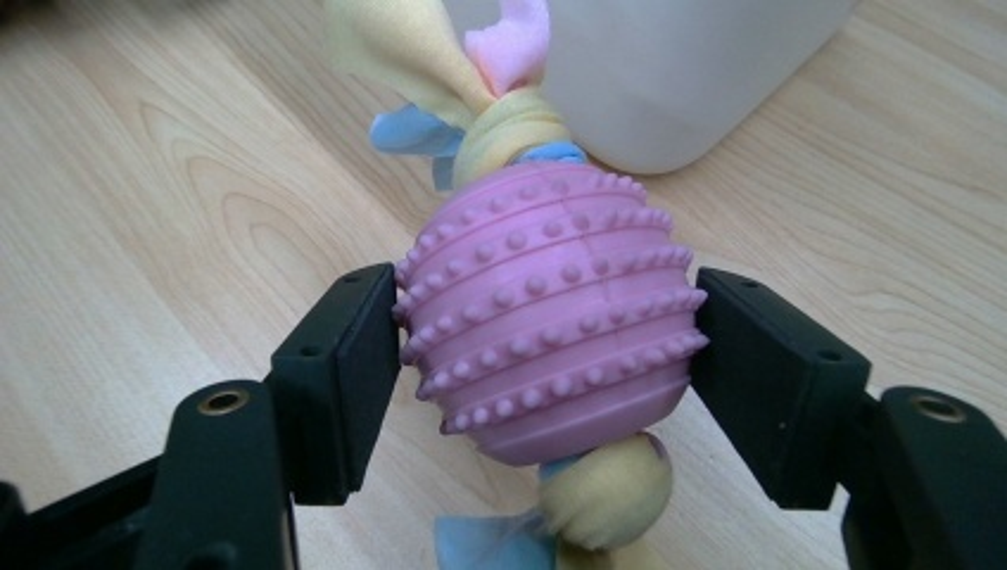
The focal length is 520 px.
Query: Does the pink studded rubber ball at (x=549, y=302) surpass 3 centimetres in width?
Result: yes
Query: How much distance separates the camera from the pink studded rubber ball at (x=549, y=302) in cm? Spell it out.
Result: eight centimetres
